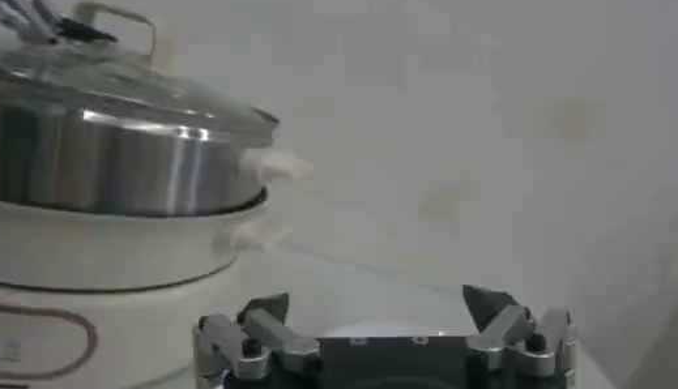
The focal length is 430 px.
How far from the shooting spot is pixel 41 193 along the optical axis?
0.26m

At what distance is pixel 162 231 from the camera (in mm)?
298

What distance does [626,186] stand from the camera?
62.6 cm

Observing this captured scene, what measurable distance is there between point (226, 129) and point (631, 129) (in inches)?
23.55

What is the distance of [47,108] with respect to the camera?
0.25 metres

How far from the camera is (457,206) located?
672mm

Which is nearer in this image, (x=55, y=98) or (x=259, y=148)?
(x=55, y=98)

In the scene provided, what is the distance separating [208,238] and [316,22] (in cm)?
44.3

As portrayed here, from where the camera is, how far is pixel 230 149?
0.32 metres

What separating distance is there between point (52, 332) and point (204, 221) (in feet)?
0.39

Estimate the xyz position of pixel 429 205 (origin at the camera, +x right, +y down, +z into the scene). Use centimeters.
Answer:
(14.5, 1.8, 67.8)

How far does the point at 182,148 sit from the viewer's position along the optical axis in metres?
0.29

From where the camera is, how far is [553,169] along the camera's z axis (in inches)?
25.14

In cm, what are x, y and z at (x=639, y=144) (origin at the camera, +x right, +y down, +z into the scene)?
(45.0, -7.5, 61.2)

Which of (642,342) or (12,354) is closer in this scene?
(12,354)

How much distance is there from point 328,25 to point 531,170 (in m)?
0.38

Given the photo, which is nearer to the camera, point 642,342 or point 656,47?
point 656,47

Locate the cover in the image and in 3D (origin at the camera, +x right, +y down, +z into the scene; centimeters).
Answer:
(94,76), at (-15.9, -7.7, 28.3)
